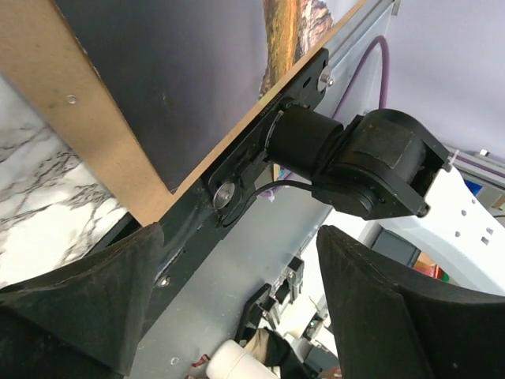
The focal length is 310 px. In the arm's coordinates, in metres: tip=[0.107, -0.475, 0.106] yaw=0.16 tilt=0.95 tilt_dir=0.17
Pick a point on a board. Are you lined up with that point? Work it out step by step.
Board: at (167, 79)
Going straight down, the gripper lands at: (127, 162)
Offset right in the image: about 0.040 m
Offset up in the image: about 0.035 m
Image right, in the arm's axes = (cos(yaw), sin(yaw)) = (cos(0.16), sin(0.16)) = (0.987, 0.159)
Image up, in the arm's axes = (-sin(yaw), cos(yaw)) = (-0.159, 0.987)
Move = offset right * image right + offset up * image up = 0.040 * (0.987, 0.159) + 0.035 * (-0.159, 0.987) = (0.034, 0.041) m
New position = tip + move = (0.107, -0.475) + (0.034, 0.041) = (0.141, -0.434) m
Distance to move = sqrt(0.034^2 + 0.041^2) = 0.053 m
Lined up (within 0.02 m)? 0.053 >= 0.02, so no
